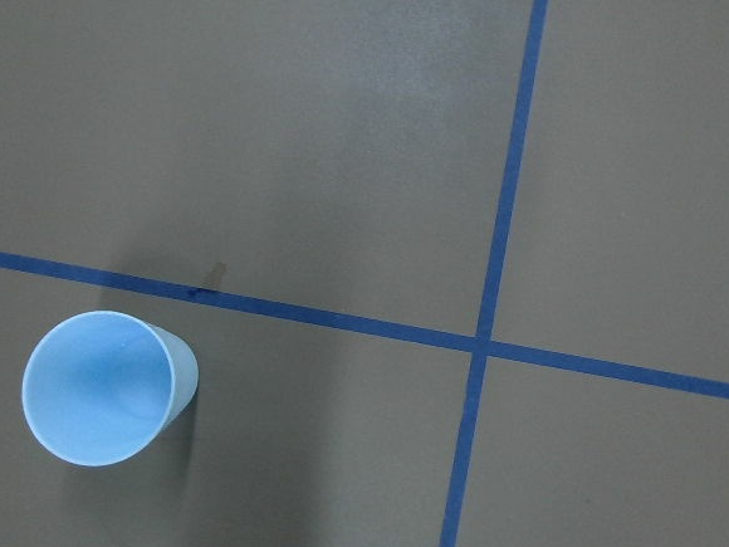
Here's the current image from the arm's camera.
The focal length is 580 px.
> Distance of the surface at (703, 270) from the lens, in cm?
about 38 cm
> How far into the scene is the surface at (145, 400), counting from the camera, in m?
about 0.37 m
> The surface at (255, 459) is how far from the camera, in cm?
about 36 cm
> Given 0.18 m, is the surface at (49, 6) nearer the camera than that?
no
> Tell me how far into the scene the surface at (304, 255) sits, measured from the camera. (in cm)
about 38 cm
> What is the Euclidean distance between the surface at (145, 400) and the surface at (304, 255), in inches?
about 5 in
